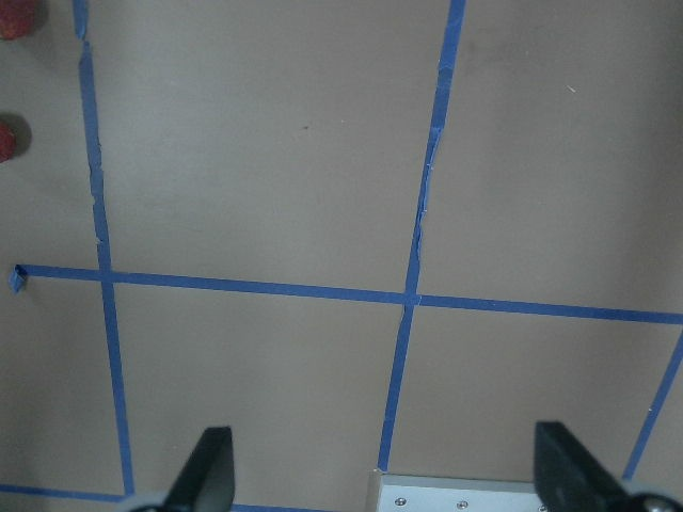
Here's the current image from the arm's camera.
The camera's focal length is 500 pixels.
in-plane offset from the tool axis to the strawberry at (13,21) = 217 millimeters left, then 187 millimeters up
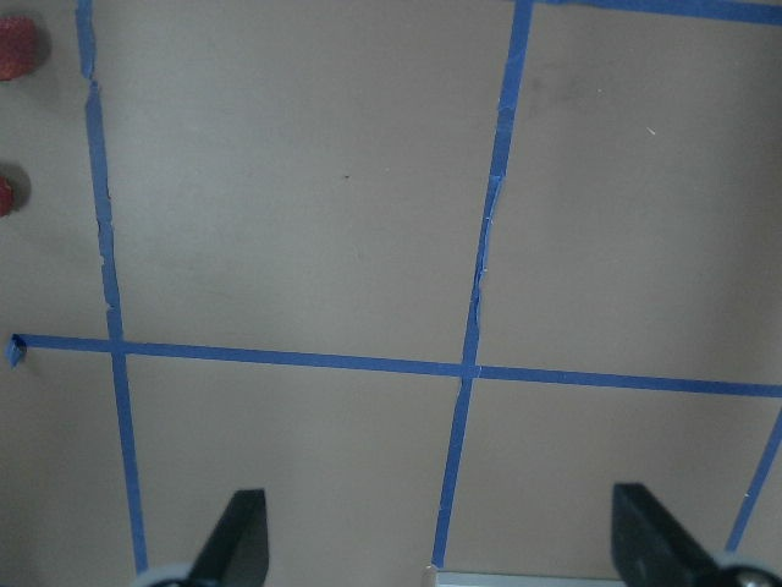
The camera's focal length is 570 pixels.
in-plane offset from the tool axis to the strawberry at (17,29) = 216 millimeters left, then 185 millimeters up
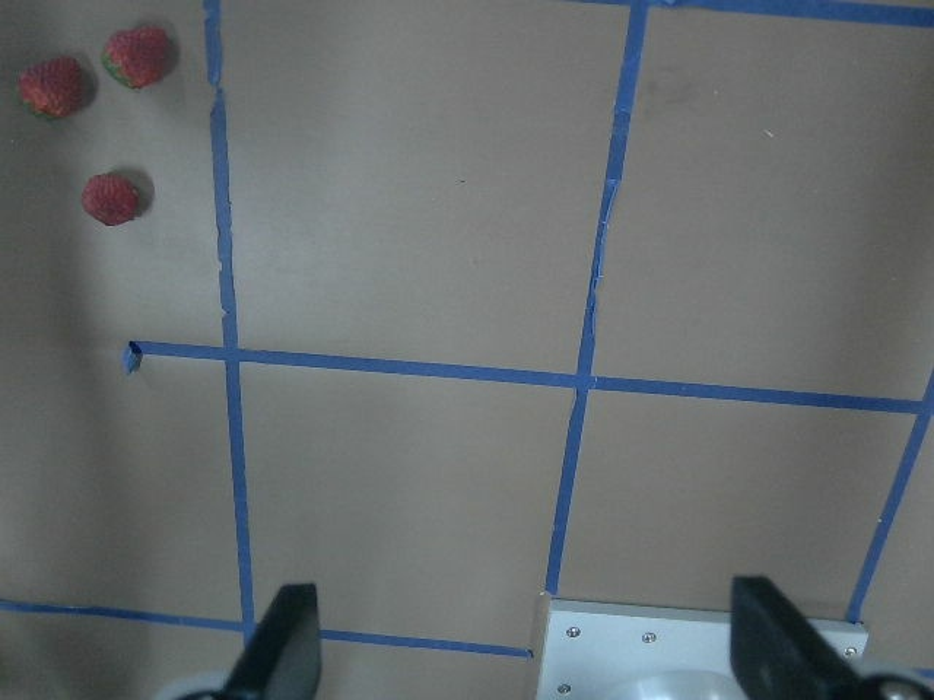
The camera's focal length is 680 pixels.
in-plane offset from the tool axis to the strawberry at (134,57) = 200 millimeters left, then 198 millimeters up
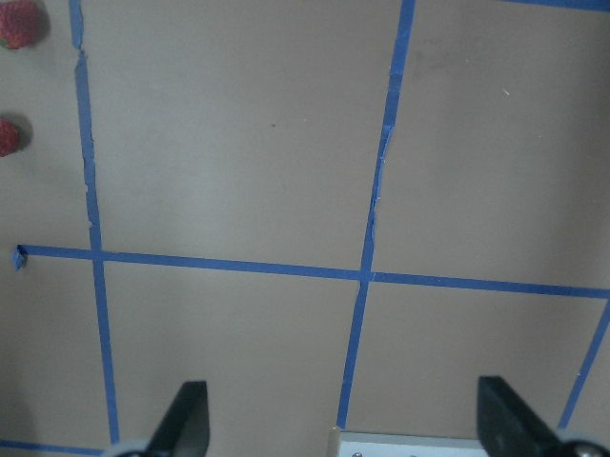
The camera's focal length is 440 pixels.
in-plane offset from the tool axis to the strawberry at (10,132) = 245 millimeters left, then 114 millimeters up
